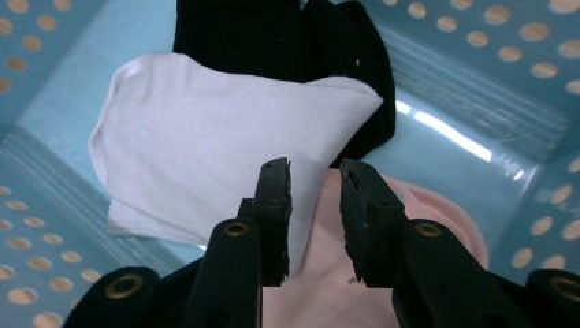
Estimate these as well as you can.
In this picture, how far from the camera is the basket at (479,82)?
a: 8.4 cm
b: 14.7 cm
c: 25.7 cm
d: 4.8 cm
Answer:
b: 14.7 cm
Where along the depth axis is the pink sock at (423,211), counting from the camera?
a: 8.0 cm
b: 23.1 cm
c: 39.3 cm
d: 13.6 cm
Answer:
d: 13.6 cm
Relative to the camera, is pixel (530,212) farther off than pixel (14,135)?
a: No
b: Yes
Answer:
a: No
Give an estimate of the distance between the basket at (479,82) and the white sock at (205,157).
a: 7.7 cm
b: 13.9 cm
c: 24.9 cm
Answer:
b: 13.9 cm
Distance of the white sock at (205,157) from the lens?
a: 3.0 cm
b: 6.4 cm
c: 13.6 cm
Answer:
c: 13.6 cm
Less than 7 cm between the lens and the black sock at (287,41)?
a: Yes
b: No
Answer:
b: No
What's the distance from my viewpoint to pixel (275,45)?
a: 7.0 cm
b: 14.8 cm
Answer:
b: 14.8 cm
Tell me the distance from the viewpoint to pixel (413,28).
a: 25.6 cm
b: 14.9 cm
c: 8.6 cm
Answer:
b: 14.9 cm
